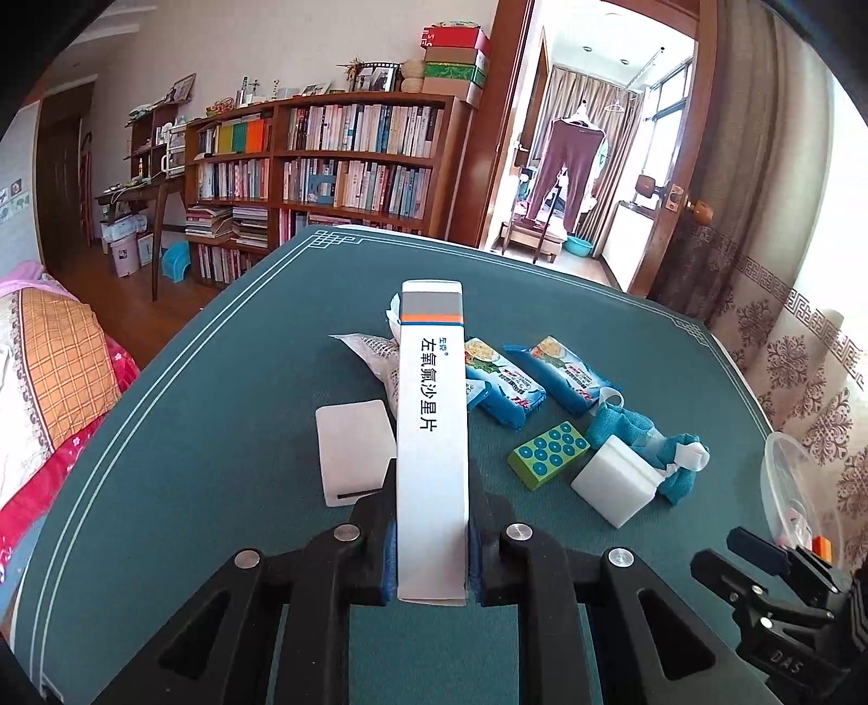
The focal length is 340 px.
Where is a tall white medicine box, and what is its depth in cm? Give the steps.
Pixel: (432, 434)
Edge pixels: (397, 442), (467, 442)
Apparent size = 467 - 397 = 70 px
Physical size ≈ 2.1 cm
Depth = focal length * physical size / apparent size = 340 * 2.1 / 70 = 10.2 cm
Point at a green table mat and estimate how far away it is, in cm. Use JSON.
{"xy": [190, 434], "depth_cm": 19.2}
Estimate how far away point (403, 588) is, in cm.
7.9
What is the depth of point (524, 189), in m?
2.553
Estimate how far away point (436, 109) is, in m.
0.918
